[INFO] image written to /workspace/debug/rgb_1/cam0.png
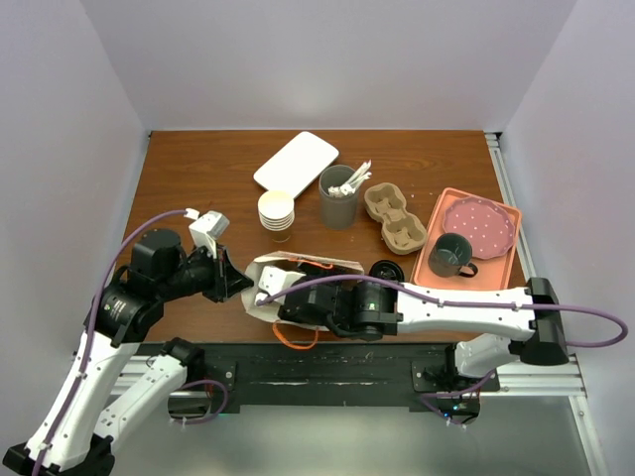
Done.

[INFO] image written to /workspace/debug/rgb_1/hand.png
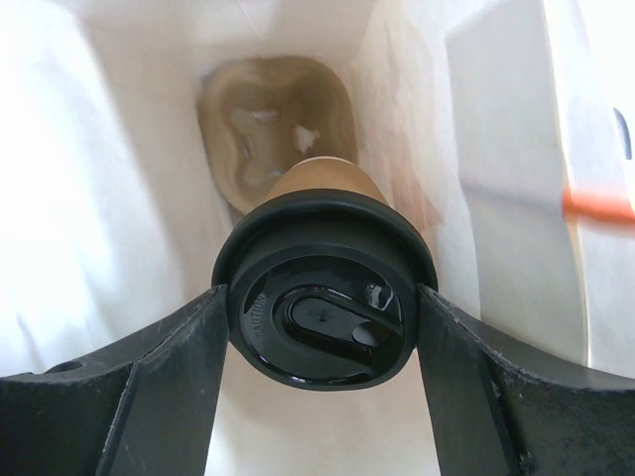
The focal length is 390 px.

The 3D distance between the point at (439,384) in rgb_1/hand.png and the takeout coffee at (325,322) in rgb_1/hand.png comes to 0.049 m.
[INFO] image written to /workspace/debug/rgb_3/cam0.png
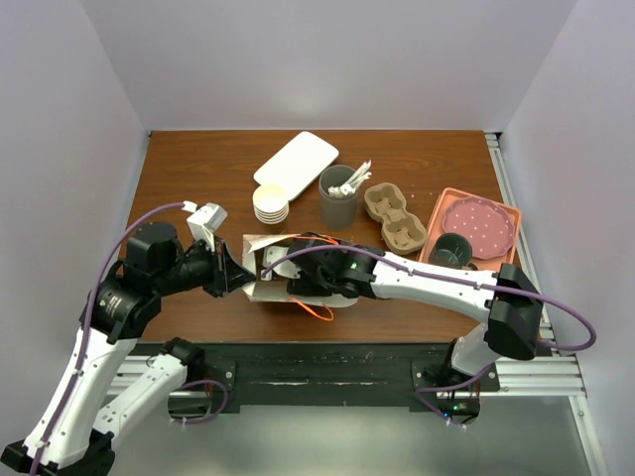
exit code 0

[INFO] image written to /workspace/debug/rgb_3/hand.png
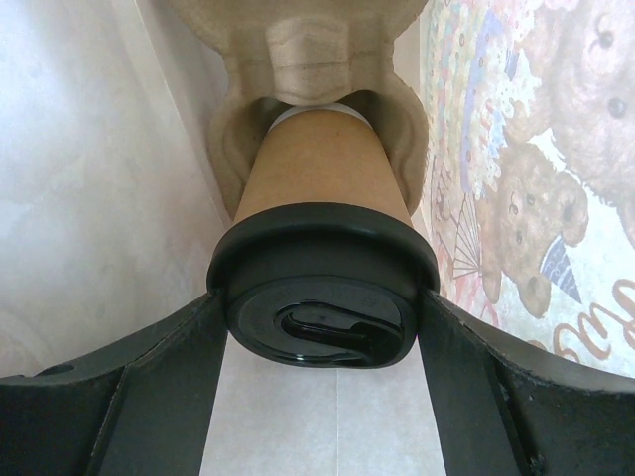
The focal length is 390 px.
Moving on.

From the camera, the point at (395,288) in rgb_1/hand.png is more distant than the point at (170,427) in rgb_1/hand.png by 0.042 m.
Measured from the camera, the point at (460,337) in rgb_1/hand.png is 0.094 m away.
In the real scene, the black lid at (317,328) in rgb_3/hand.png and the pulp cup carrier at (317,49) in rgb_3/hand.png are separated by 0.122 m, point to point.
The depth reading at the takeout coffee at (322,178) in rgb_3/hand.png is 0.146 m.
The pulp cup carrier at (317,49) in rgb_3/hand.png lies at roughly 0.174 m from the camera.
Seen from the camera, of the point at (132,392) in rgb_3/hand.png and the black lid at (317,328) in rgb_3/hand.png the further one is the black lid at (317,328) in rgb_3/hand.png.
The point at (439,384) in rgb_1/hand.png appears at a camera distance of 0.106 m.
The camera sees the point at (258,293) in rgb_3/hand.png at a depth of 0.124 m.
